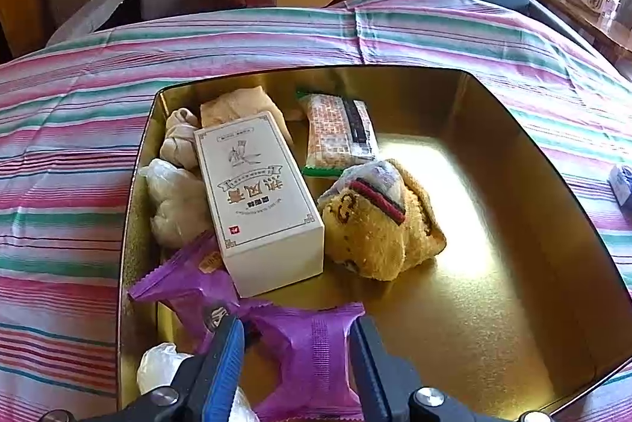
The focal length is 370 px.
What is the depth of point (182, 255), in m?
0.186
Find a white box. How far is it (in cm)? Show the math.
Pixel: (256, 199)
Opposite edges: (212, 216), (306, 186)
Size in the image = sqrt((306 - 212)**2 + (216 - 186)**2) = 99 px
Actual size ~ 5.1 cm
Distance = focal length * actual size / size in the image = 370 * 5.1 / 99 = 19.1 cm
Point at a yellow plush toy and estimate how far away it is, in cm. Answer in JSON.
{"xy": [383, 223], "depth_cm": 18.6}
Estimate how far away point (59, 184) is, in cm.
27.6
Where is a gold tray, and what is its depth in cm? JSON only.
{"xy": [525, 228], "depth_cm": 24.7}
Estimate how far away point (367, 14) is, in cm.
45.2
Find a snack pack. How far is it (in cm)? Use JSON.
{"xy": [337, 129], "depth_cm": 24.7}
